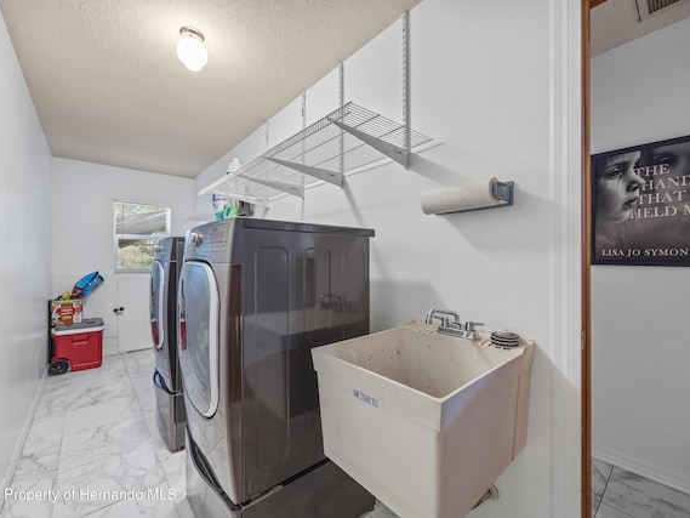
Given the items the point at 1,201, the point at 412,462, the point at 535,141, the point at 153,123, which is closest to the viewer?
the point at 412,462

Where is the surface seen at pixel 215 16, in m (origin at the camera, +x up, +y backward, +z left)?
(1.28, -1.62, 0.68)

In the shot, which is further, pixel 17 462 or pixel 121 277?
pixel 121 277

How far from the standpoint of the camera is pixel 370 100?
185 centimetres

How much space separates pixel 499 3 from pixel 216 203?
2.80 meters

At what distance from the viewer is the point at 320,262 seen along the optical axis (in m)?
1.34

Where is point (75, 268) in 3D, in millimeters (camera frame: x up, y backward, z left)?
(-129, -4070, 3573)

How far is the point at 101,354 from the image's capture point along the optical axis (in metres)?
3.71

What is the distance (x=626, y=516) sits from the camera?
1.51 m

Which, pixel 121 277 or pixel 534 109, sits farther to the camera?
pixel 121 277

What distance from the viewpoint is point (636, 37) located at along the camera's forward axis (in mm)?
1794

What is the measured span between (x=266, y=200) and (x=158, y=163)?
2.35m

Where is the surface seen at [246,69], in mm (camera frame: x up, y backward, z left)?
(1283, -2086, 666)

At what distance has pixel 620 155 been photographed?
1.87m

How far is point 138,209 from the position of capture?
14.8ft

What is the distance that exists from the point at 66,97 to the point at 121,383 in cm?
272

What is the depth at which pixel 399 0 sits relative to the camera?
1553mm

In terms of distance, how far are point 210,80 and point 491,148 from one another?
200 cm

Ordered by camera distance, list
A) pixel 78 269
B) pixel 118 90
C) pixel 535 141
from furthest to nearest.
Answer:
pixel 78 269, pixel 118 90, pixel 535 141

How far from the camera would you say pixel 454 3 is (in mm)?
1423

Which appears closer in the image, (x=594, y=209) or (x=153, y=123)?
(x=594, y=209)

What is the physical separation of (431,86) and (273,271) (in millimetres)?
1180

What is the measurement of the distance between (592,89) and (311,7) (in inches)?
71.9
